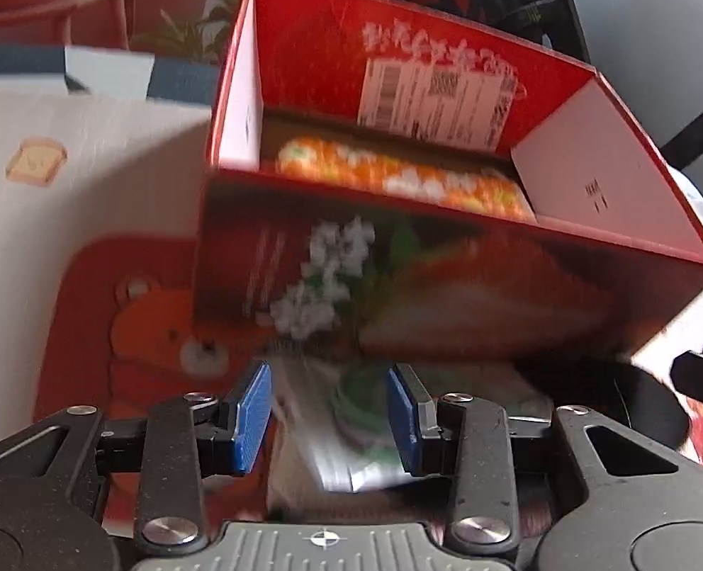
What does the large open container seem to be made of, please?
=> Cardboard.
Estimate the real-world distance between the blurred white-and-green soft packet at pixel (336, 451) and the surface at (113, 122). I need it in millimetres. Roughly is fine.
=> 310
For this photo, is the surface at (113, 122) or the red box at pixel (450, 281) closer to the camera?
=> red box at pixel (450, 281)
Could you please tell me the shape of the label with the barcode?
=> Rectangular.
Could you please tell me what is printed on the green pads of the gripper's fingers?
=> The pads are blue, and look plain.
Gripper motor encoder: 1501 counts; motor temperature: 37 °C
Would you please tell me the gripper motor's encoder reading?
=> 1501 counts.
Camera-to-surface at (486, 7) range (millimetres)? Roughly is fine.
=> 1021
